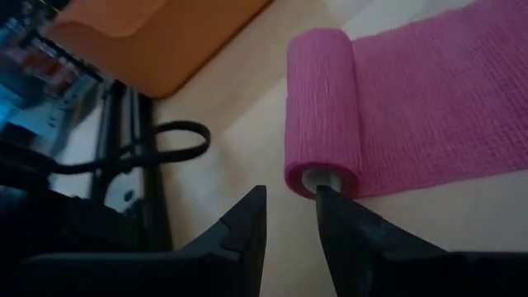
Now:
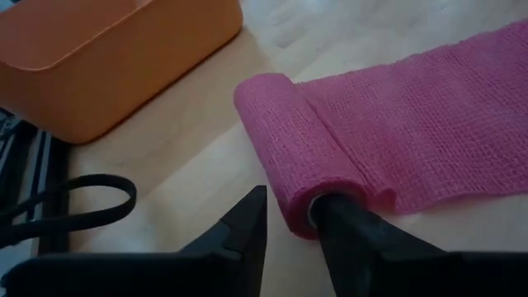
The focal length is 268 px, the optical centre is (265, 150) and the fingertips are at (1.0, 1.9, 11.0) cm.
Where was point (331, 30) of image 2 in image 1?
out of view
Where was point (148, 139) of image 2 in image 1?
[215, 90]
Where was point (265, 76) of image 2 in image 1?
[318, 32]
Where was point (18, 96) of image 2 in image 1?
[111, 60]
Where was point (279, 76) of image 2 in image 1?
[332, 32]
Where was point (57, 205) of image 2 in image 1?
[149, 145]
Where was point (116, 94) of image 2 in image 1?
[186, 51]
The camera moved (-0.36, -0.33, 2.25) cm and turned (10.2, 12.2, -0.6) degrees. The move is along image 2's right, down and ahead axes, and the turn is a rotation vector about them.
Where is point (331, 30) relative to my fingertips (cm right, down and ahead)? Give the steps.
In image 1: out of view, so can't triangulate
Depth by eye ≈ 21.6 cm
Right of the camera = (x - centre x) * depth / focal length = (331 - 265) * 21.6 / 268 = 5.3 cm
Down from the camera = (y - centre y) * depth / focal length = (30 - 150) * 21.6 / 268 = -9.7 cm
From the fingertips = (right, down, depth) - fingertips = (5.3, -9.7, 21.6) - (1.0, 1.9, 11.0) = (4.3, -11.6, 10.6) cm
Between the fingers? no
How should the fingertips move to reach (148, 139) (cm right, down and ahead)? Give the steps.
In image 1: (215, 90)
Lens distortion: small
Corrected for the turn = (215, 90) rotated by (-10.2, -12.2, 0.6) degrees = (155, 136)
Shift in x = 155 - 148 = 7 px, too small to triangulate
Depth by eye ≈ 22.7 cm
Right of the camera = (x - centre x) * depth / focal length = (148 - 265) * 22.7 / 268 = -9.9 cm
Down from the camera = (y - centre y) * depth / focal length = (139 - 150) * 22.7 / 268 = -0.9 cm
From the fingertips = (right, down, depth) - fingertips = (-9.9, -0.9, 22.7) - (1.0, 1.9, 11.0) = (-10.9, -2.8, 11.7) cm
Between the fingers? no
